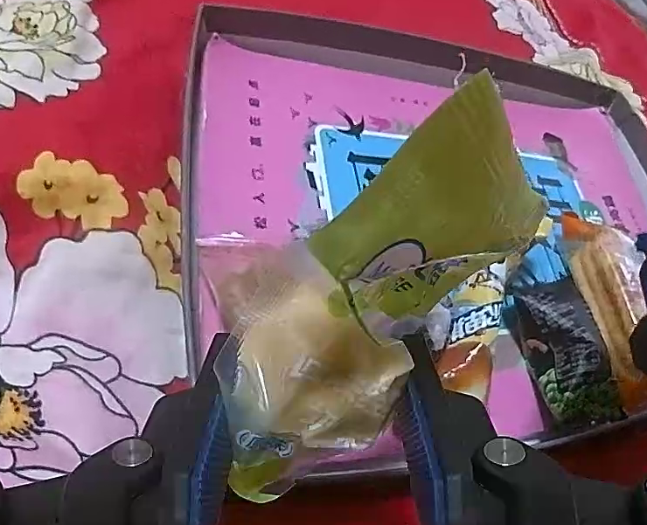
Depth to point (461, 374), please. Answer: 18.3 centimeters
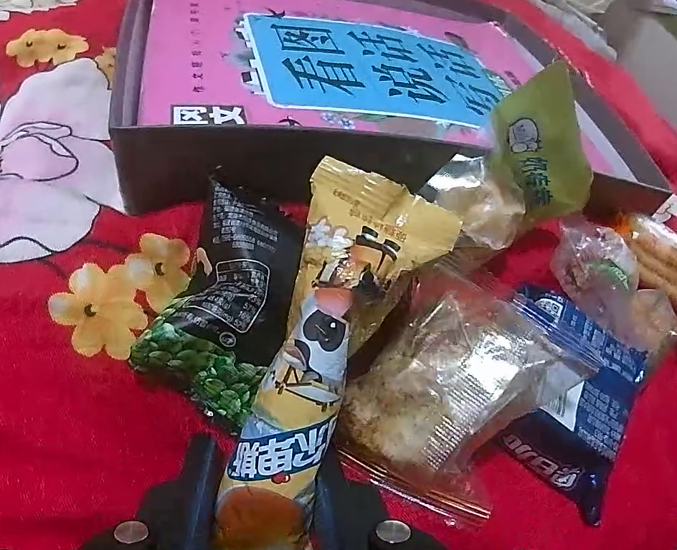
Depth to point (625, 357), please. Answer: 14.0 centimeters
